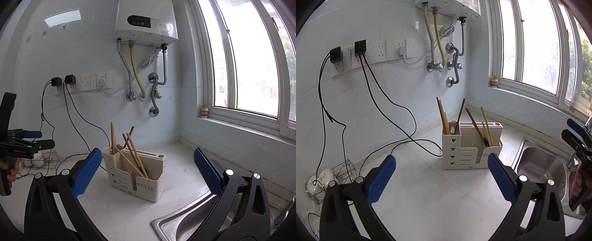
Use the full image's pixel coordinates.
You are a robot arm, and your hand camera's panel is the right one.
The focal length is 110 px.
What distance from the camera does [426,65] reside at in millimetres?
490

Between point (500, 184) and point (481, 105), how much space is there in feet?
2.589

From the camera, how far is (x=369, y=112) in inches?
15.28

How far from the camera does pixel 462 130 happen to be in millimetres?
372

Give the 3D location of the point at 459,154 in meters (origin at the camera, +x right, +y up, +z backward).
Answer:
(0.057, -0.099, -0.369)

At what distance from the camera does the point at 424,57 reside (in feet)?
1.531

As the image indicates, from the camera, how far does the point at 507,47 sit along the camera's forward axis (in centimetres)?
55.2

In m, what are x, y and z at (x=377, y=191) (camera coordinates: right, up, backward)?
(-0.050, -0.052, -0.066)

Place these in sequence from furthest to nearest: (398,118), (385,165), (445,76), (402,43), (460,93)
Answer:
(460,93) > (445,76) > (398,118) > (402,43) > (385,165)

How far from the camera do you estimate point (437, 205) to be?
0.293m

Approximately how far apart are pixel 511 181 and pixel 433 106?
593mm

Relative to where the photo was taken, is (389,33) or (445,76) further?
(445,76)

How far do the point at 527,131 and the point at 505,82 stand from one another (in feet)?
1.201

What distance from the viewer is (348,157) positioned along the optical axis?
358 millimetres

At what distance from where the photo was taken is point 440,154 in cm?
49.6

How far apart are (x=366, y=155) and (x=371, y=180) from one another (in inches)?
19.00

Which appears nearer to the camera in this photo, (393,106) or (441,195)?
(441,195)
